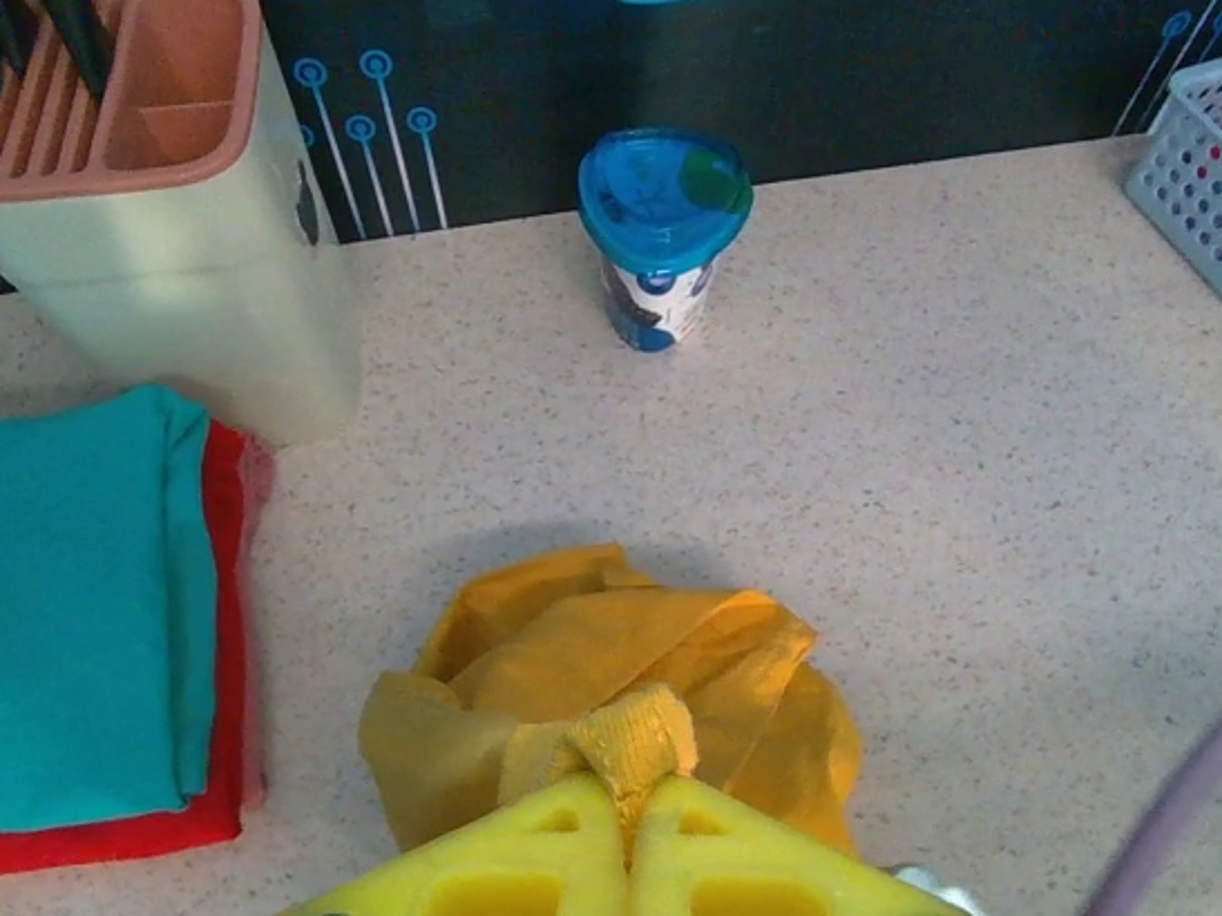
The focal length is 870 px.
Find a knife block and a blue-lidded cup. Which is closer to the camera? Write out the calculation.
Knife block: at (148, 175), depth ~ 33.9 cm
Blue-lidded cup: at (664, 237), depth ~ 45.9 cm
Compare the depths: 33.9 < 45.9
Answer: knife block
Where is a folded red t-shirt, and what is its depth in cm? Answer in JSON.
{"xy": [59, 834], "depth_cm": 37.0}
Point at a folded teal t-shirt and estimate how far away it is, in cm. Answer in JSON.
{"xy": [36, 599], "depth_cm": 37.3}
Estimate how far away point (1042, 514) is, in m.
0.497
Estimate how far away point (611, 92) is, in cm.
53.5
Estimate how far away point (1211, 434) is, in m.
0.523
